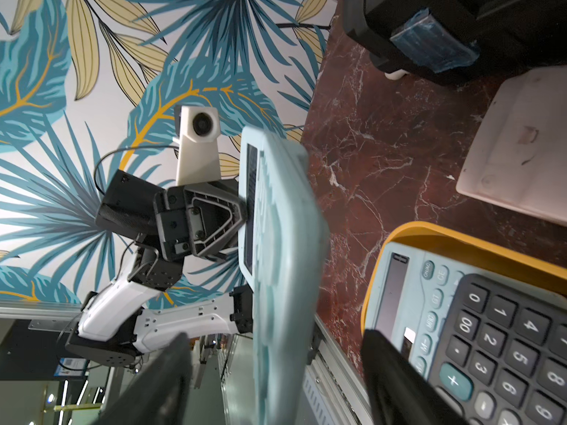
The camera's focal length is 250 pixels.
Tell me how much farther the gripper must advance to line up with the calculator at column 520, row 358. In the gripper's forward direction, the gap from the tips to the calculator at column 520, row 358 measures 44 mm.
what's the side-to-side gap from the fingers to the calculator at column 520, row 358 The TCP must translate sideways to align with the calculator at column 520, row 358, by 166 mm right.
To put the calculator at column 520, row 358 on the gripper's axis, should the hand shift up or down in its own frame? For pointing at the calculator at column 520, row 358, the required vertical shift in the tool frame is down.
